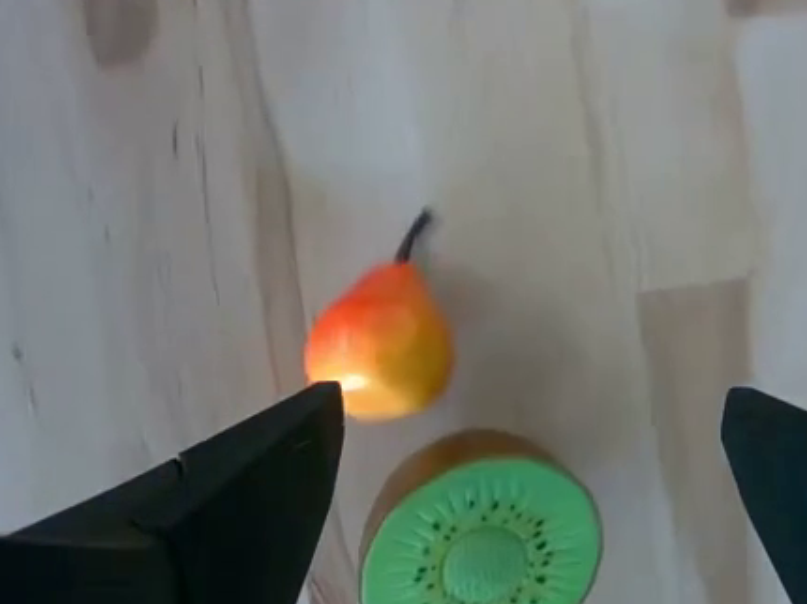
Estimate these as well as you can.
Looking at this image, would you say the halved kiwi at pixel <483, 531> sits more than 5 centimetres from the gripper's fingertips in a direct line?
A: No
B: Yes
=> A
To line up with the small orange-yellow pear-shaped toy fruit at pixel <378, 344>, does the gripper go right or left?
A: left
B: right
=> A
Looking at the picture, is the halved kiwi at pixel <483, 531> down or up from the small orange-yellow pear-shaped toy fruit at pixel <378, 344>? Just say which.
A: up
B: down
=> B
